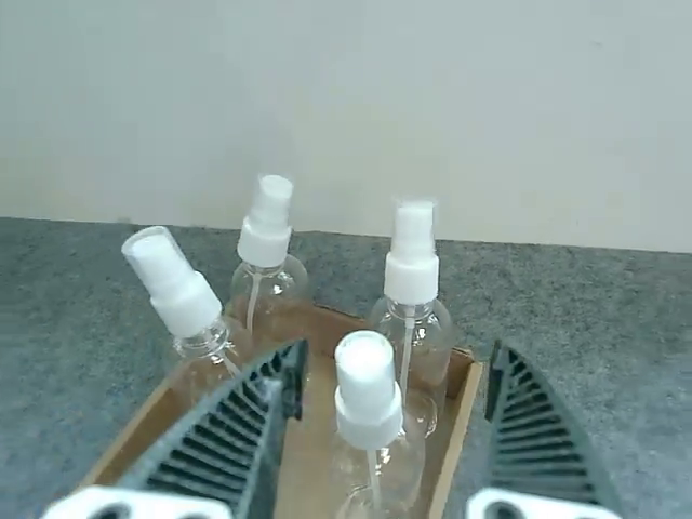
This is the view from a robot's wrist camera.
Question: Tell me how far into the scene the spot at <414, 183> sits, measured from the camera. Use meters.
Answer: 0.363 m

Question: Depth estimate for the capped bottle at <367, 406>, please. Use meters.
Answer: 0.151 m

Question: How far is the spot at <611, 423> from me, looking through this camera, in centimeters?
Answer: 27.6 cm

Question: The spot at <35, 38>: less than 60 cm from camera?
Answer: yes

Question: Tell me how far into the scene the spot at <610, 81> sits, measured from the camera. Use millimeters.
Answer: 297 mm

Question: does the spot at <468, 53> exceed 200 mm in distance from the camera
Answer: yes

